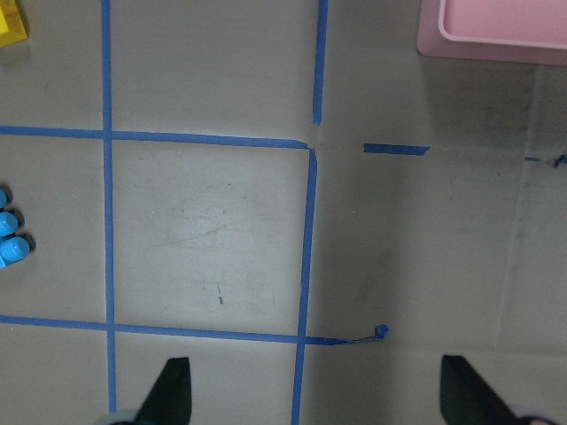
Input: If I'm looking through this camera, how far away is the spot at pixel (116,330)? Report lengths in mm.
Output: 518 millimetres
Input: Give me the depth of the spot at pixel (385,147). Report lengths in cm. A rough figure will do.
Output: 47 centimetres
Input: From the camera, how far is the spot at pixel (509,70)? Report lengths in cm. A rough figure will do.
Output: 45 centimetres
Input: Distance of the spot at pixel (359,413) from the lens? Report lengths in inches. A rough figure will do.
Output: 21 inches
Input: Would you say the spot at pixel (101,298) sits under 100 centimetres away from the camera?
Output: Yes
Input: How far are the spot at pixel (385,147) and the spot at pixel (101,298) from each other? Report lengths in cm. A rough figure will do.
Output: 39 centimetres
